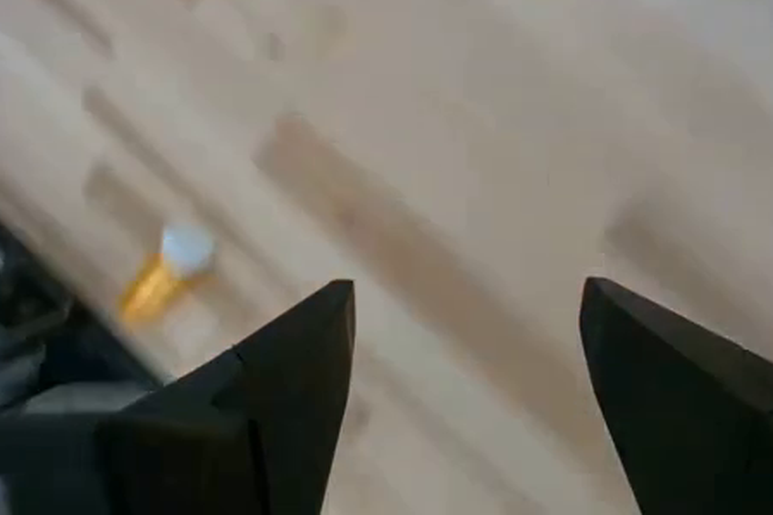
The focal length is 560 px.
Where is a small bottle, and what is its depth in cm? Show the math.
Position in the image: (176, 266)
Edge pixels: (139, 322), (198, 229)
Size in pixels = √((198 - 139)² + (322 - 229)²) = 110 px
Physical size ≈ 6.2 cm
Distance from the camera = focal length × physical size / size in pixels = 560 × 6.2 / 110 = 31.6 cm
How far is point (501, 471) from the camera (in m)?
0.286
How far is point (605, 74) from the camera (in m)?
0.238
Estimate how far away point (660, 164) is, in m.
0.239
